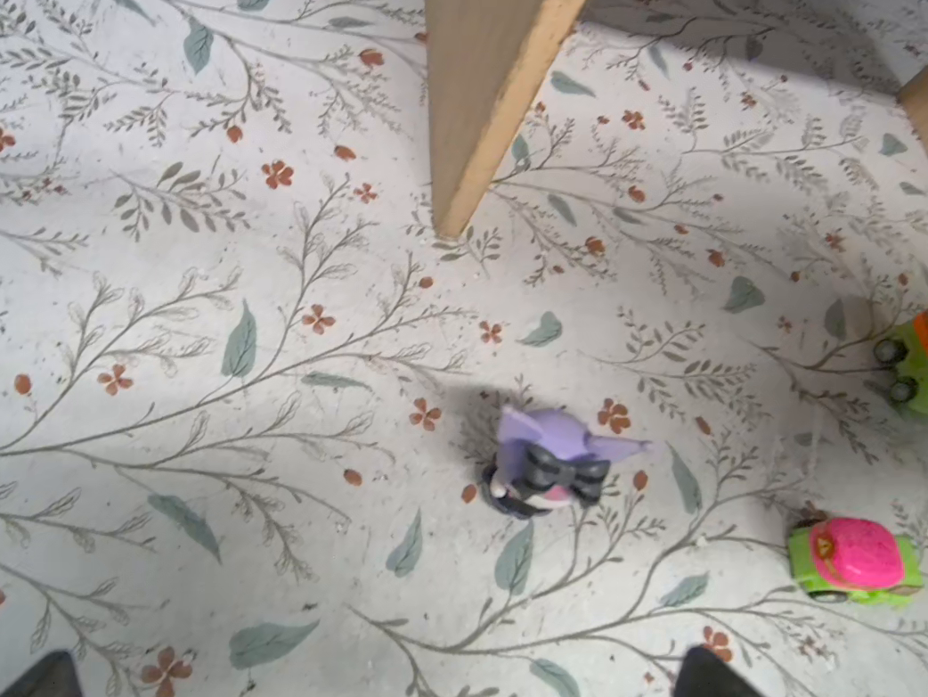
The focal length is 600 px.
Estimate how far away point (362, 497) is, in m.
0.241
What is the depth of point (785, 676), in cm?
24.7
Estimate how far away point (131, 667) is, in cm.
19.9
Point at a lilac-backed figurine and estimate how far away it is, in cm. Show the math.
Location: (550, 465)
Opposite edges: (549, 510), (577, 420)
Span in the image = √((577 − 549)² + (510 − 420)²) = 94 px
True span ≈ 3.2 cm
Distance from the camera = focal length × true span ÷ span in the image = 600 × 3.2 ÷ 94 = 20.4 cm
